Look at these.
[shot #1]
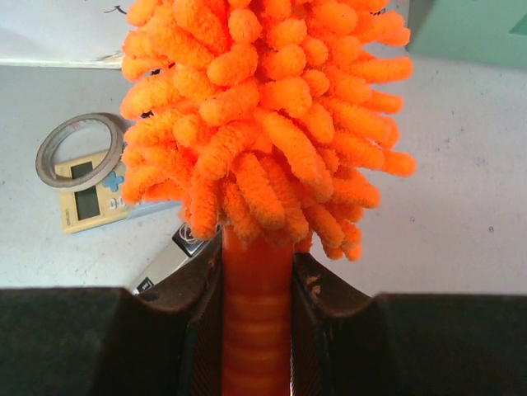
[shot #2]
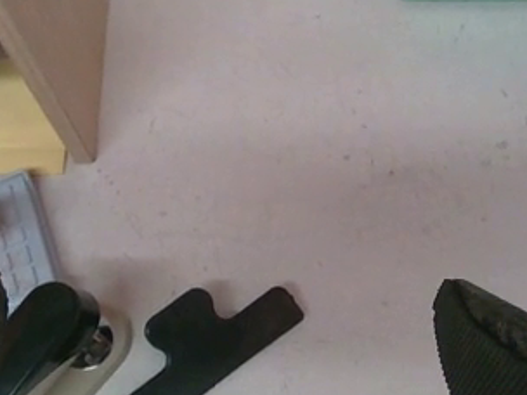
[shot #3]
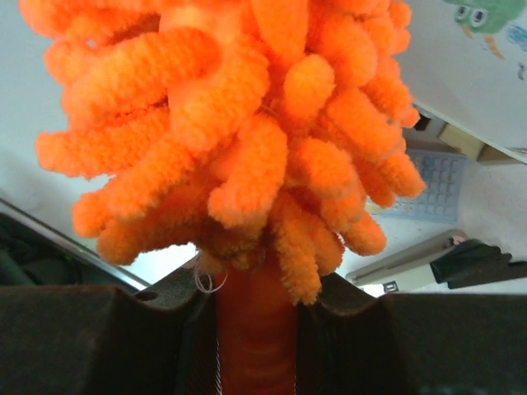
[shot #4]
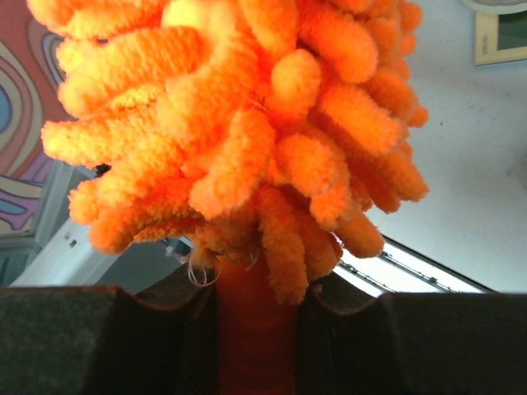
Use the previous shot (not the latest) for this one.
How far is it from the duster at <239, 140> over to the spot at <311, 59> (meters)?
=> 0.020 meters
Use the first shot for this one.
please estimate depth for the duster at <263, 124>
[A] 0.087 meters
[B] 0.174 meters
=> [A] 0.087 meters
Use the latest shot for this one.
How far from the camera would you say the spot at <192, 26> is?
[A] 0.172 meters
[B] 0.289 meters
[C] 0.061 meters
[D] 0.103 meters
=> [C] 0.061 meters
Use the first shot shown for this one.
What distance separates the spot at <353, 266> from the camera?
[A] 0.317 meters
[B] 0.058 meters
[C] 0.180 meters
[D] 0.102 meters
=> [A] 0.317 meters
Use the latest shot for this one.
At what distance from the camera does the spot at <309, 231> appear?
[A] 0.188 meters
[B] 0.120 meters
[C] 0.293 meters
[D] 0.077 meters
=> [D] 0.077 meters
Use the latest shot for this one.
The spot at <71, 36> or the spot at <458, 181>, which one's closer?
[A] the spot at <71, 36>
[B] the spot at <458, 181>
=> [A] the spot at <71, 36>
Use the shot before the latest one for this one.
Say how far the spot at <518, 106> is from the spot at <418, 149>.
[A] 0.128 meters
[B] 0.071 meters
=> [A] 0.128 meters
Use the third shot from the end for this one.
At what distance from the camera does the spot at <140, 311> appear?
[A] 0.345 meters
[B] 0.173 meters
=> [A] 0.345 meters
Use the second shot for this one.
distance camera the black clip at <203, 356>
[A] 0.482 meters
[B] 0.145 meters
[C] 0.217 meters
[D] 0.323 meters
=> [D] 0.323 meters
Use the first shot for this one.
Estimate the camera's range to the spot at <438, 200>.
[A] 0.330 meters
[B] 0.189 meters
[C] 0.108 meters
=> [A] 0.330 meters
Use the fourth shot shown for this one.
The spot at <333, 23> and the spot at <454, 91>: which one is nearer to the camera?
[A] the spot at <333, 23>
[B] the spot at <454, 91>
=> [A] the spot at <333, 23>
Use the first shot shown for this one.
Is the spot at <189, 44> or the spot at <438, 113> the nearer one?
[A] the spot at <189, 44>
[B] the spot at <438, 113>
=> [A] the spot at <189, 44>
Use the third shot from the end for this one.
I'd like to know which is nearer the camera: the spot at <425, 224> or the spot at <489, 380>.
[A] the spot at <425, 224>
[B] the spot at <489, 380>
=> [B] the spot at <489, 380>
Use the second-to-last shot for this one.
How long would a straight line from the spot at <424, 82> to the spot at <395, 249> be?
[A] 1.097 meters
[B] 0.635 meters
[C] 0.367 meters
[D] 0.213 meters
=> [D] 0.213 meters
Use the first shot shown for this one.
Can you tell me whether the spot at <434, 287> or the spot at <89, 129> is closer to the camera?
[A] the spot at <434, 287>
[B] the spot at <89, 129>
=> [A] the spot at <434, 287>
